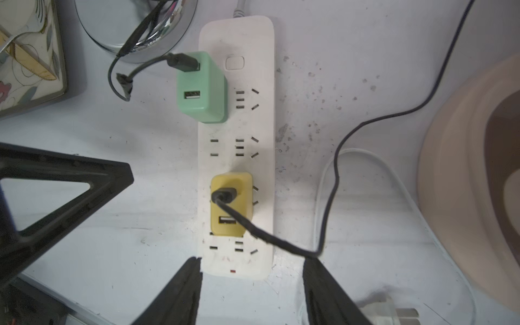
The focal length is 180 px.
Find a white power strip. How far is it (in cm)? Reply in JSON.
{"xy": [235, 143], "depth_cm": 17.2}
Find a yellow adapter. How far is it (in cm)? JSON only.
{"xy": [239, 181], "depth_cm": 13.0}
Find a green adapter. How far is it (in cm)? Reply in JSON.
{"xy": [201, 85], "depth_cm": 13.1}
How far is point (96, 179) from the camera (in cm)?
11.8
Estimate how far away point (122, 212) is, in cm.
22.6
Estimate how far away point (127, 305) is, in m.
0.224
